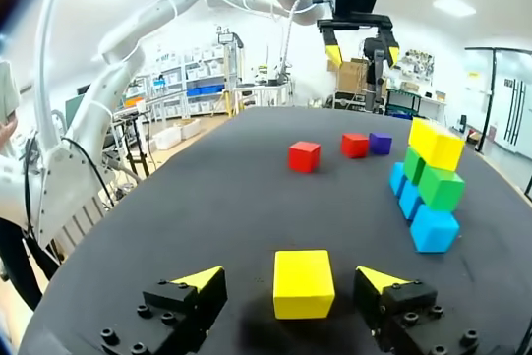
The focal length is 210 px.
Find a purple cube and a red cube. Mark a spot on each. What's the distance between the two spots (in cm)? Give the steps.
Purple cube: pixel (380, 140), depth ≈ 31.0 cm
Red cube: pixel (303, 153), depth ≈ 24.6 cm
Offset in the image plane ≈ 13.3 cm
Depth offset = 31.0 − 24.6 = 6.4 cm
Total distance = √(offset in the image plane² + depth offset²) = √(13.3² + 6.4²) = 14.8 cm
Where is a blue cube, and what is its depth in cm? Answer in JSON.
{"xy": [434, 228], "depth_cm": 13.4}
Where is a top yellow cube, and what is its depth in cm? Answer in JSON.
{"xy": [439, 147], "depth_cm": 13.7}
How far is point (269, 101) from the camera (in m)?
3.651
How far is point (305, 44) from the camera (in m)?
3.250
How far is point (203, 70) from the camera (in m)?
3.513
